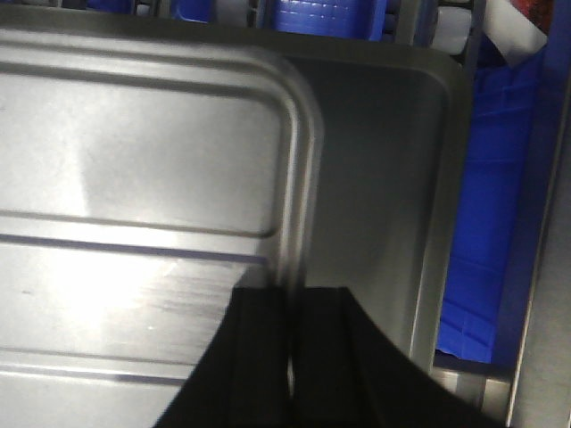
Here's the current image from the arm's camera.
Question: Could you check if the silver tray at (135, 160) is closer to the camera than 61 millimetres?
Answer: No.

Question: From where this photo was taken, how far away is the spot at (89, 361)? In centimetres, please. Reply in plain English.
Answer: The range from the camera to the spot at (89, 361) is 14.2 centimetres.

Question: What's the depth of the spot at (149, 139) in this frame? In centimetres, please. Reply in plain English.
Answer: The spot at (149, 139) lies at roughly 12.7 centimetres from the camera.

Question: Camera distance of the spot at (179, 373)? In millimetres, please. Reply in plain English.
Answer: The spot at (179, 373) sits 143 millimetres from the camera.

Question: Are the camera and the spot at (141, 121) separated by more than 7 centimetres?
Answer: Yes.

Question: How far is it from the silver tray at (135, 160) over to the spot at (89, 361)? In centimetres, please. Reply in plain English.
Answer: The spot at (89, 361) lies at a distance from the silver tray at (135, 160) of about 6.8 centimetres.

